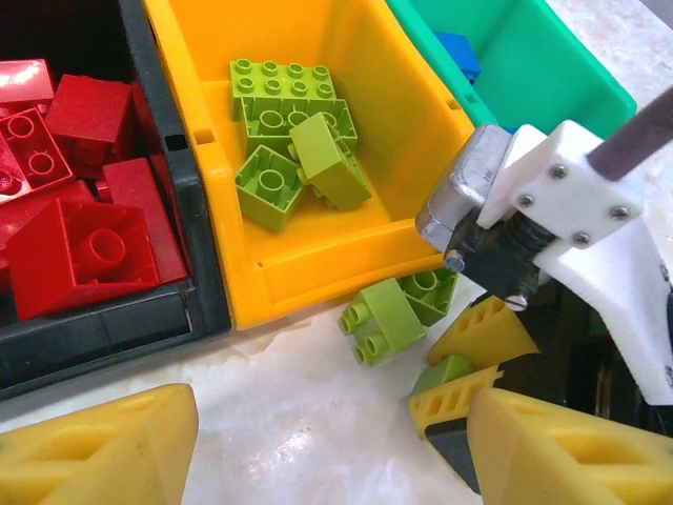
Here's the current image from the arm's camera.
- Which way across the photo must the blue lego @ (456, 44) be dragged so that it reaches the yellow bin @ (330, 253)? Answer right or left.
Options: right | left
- left
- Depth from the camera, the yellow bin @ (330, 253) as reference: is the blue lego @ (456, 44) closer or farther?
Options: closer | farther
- farther
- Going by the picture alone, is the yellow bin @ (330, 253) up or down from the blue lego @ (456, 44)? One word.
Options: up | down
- down
